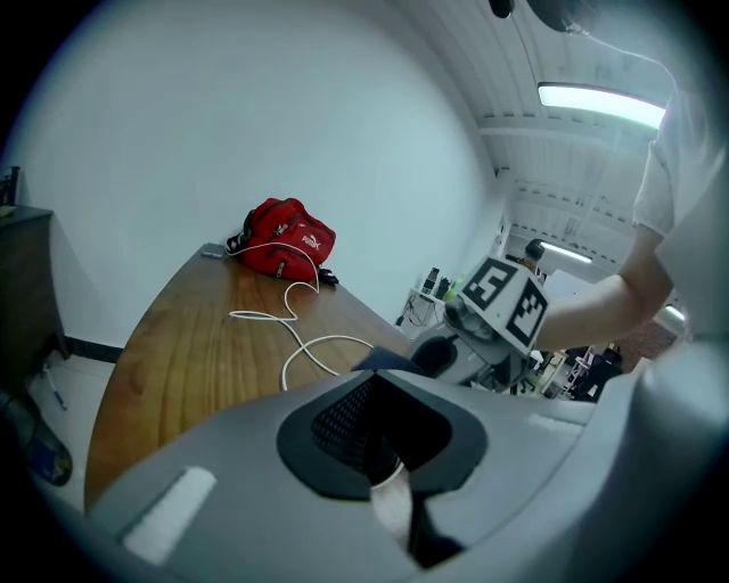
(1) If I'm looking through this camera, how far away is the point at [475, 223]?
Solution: approximately 198.9 centimeters
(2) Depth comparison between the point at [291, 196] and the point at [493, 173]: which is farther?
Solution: the point at [493, 173]
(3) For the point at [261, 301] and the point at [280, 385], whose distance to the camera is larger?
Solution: the point at [261, 301]
